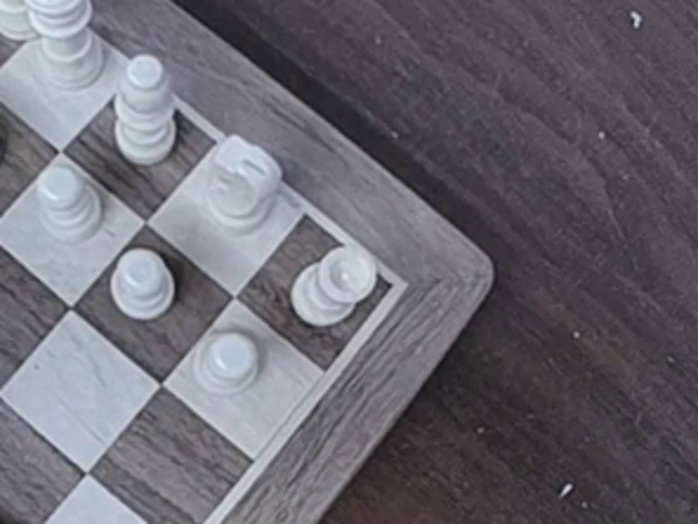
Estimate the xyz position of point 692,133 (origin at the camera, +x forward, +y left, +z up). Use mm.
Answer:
(282, -130, 47)

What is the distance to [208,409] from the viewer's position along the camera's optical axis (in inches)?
7.84

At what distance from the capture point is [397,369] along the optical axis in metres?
0.213

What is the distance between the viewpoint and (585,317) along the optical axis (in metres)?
0.257

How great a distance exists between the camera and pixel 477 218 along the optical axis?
0.254 meters

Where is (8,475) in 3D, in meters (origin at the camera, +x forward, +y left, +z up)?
(0.183, 0.084, -0.055)

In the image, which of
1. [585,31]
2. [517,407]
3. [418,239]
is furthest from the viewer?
[585,31]

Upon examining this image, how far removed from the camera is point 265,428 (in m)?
0.202

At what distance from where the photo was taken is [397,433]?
0.771ft

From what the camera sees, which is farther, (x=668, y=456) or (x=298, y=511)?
(x=668, y=456)

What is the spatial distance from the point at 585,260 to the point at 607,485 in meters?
0.073

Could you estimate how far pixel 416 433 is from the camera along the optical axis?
23.6cm

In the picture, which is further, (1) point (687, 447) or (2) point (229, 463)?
(1) point (687, 447)

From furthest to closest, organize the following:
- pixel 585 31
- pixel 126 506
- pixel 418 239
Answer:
pixel 585 31 → pixel 418 239 → pixel 126 506

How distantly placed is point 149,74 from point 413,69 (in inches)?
4.44

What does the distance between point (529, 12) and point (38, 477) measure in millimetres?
221

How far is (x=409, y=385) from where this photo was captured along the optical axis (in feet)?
0.698

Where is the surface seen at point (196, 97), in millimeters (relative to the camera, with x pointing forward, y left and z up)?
(215, 41, 45)

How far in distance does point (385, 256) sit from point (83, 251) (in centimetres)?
8.1

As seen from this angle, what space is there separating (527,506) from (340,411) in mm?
77

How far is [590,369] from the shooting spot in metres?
0.254

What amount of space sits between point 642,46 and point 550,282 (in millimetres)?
103

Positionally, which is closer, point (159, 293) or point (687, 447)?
point (159, 293)
